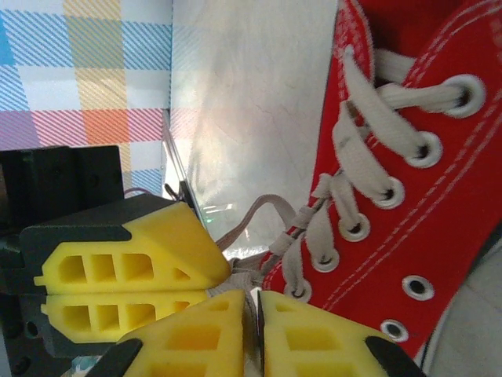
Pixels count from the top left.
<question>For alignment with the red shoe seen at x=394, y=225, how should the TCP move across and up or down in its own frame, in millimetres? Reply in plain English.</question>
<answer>The alignment correction needed for the red shoe seen at x=394, y=225 in gripper coordinates is 42 mm right and 23 mm up.</answer>
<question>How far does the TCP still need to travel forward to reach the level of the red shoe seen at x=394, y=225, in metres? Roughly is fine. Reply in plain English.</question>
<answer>Ignoring sideways offset, the red shoe seen at x=394, y=225 is ahead of the fingertips along the approach axis by 0.01 m.</answer>
